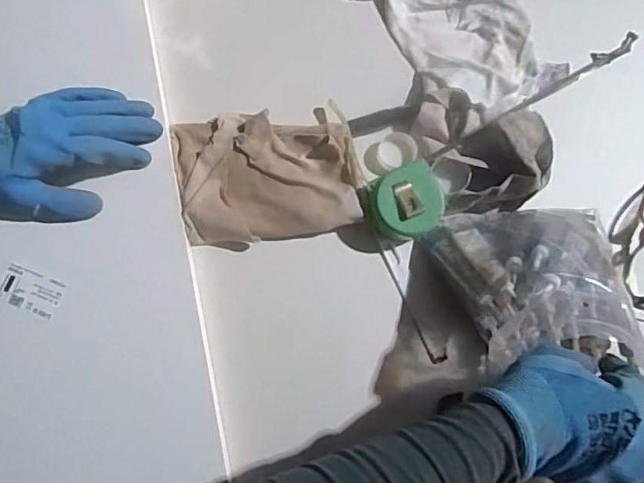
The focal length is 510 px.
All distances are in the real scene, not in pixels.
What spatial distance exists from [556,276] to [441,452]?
16.3cm

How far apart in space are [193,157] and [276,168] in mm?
81

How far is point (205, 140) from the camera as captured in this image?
478 millimetres

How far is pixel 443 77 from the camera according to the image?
1.660 ft

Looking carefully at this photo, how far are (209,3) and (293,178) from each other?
25.8 centimetres

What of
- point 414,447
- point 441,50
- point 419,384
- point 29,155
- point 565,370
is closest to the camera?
point 414,447

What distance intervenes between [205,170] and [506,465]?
340 mm

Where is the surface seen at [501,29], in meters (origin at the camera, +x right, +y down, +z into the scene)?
(0.187, -0.223, 0.537)

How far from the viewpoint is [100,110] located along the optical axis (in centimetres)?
44.3

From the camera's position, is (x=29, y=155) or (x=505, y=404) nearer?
(x=505, y=404)

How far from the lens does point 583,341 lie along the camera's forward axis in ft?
1.482

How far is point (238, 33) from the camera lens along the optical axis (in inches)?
23.12

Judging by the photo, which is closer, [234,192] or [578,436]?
[578,436]

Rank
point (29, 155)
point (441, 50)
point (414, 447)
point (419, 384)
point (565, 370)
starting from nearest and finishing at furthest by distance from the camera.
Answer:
point (414, 447), point (565, 370), point (29, 155), point (419, 384), point (441, 50)

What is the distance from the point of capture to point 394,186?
0.459 metres

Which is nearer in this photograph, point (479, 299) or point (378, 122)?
point (479, 299)

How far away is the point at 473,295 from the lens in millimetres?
435

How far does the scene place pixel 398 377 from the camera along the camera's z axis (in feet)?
1.519

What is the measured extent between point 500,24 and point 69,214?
0.473 metres

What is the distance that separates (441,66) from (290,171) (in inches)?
7.50

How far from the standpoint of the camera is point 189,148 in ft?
1.564

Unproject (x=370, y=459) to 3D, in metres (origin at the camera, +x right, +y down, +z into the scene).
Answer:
(0.030, 0.136, 0.328)

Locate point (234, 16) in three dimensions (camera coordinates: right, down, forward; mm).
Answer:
(-104, -268, 582)
